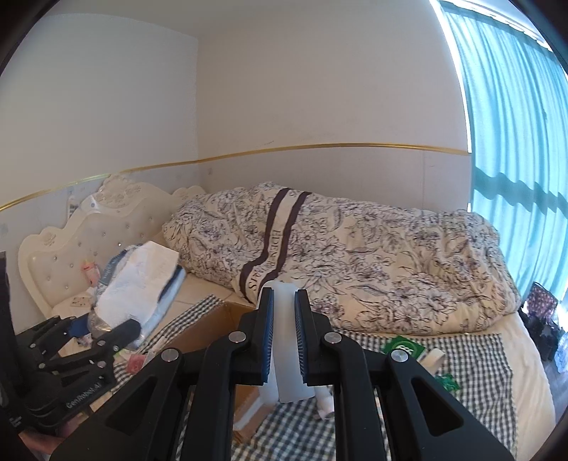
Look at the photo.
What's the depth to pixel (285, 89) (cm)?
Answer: 125.6 cm
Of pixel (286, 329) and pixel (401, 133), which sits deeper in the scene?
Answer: Pixel (401, 133)
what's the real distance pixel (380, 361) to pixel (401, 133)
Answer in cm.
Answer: 134.9 cm
